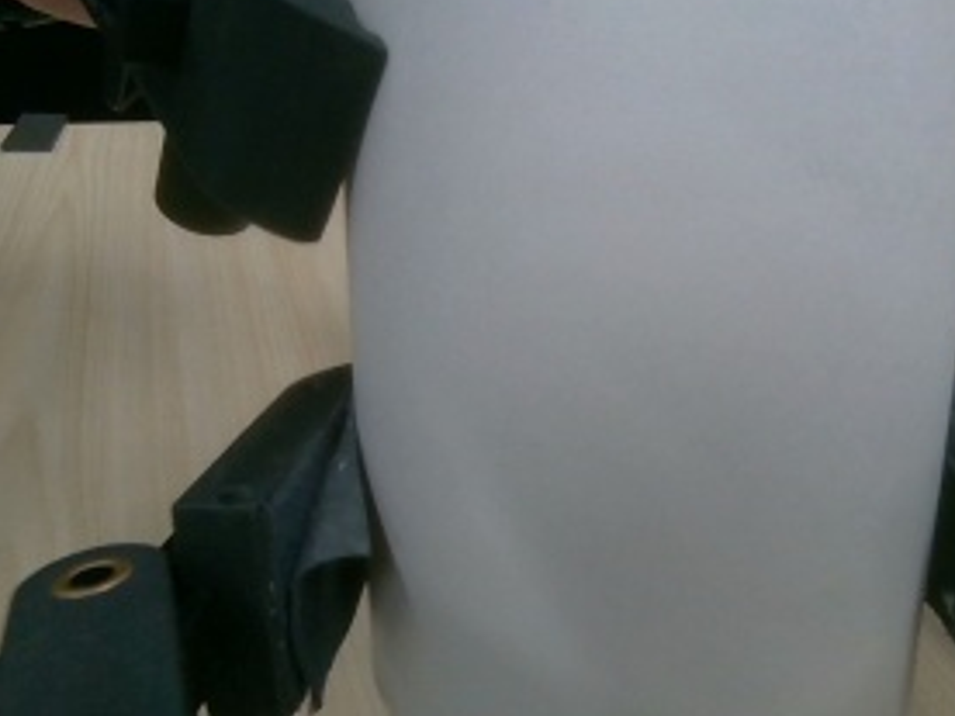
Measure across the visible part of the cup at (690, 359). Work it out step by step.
True size ≈ 5.8 cm
Edges: (354, 359), (953, 359)
Size in the image = 953 − 354 = 599 px
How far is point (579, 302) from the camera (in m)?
0.06
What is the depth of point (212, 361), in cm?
25.0
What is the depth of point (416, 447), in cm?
7.1
